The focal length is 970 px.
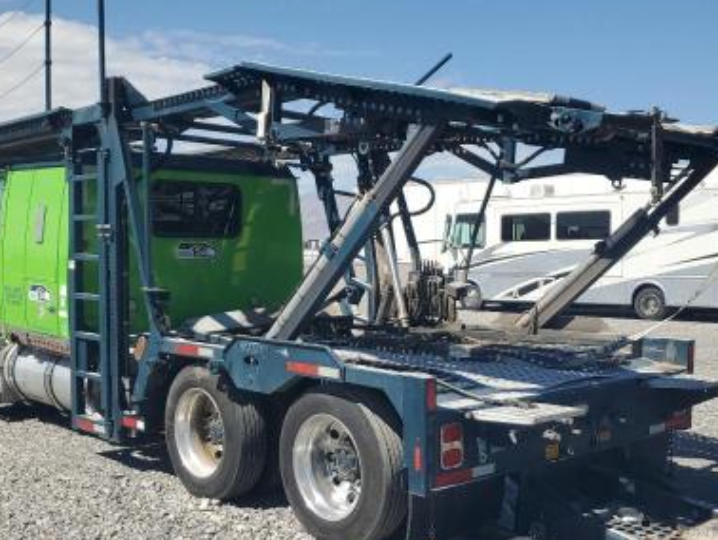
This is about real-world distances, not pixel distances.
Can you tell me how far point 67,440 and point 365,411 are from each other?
13.7 feet

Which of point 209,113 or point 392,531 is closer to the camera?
point 392,531

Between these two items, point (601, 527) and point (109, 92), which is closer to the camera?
point (601, 527)

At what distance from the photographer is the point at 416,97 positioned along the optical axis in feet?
18.4

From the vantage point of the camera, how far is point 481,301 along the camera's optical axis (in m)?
23.1

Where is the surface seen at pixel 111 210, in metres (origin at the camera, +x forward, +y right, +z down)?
(7.39, -1.88, -0.45)

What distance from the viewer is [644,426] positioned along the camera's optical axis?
6188 millimetres

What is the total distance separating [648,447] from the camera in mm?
6704

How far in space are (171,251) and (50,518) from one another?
2.43 metres

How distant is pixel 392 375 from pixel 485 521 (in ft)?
4.24

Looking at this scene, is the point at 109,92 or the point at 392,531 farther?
the point at 109,92

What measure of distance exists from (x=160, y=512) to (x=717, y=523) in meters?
3.46

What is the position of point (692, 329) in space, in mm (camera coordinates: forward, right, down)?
(19527, 6666, 1202)

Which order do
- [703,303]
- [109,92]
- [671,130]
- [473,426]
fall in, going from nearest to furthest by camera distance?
[473,426] → [671,130] → [109,92] → [703,303]

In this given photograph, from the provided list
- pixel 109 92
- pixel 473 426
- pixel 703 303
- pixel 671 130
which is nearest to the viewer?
pixel 473 426

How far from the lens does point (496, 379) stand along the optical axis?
601 centimetres

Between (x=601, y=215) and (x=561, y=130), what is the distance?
16818mm

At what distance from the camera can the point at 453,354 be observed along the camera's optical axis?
6923 millimetres

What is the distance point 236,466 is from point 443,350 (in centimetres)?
175

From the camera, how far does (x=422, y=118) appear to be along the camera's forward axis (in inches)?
222

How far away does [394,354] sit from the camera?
690 cm

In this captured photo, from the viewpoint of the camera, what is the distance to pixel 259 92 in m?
6.36

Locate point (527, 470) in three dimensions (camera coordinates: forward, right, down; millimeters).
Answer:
(5571, 968, 1154)
